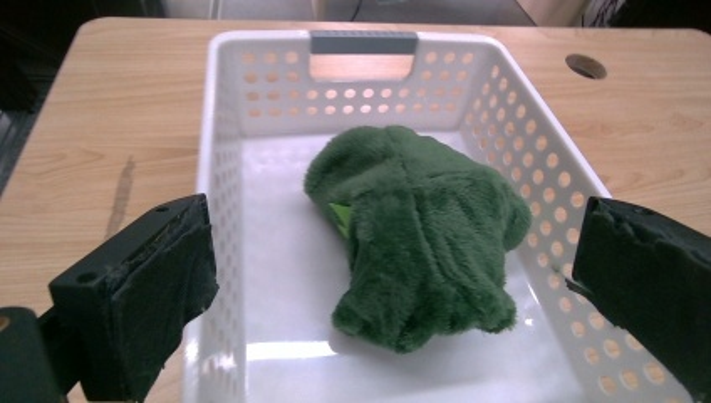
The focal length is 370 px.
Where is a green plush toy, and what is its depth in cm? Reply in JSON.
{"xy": [425, 210], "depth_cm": 18.4}
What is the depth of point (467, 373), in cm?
21.0
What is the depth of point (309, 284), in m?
0.229
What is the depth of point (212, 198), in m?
0.173
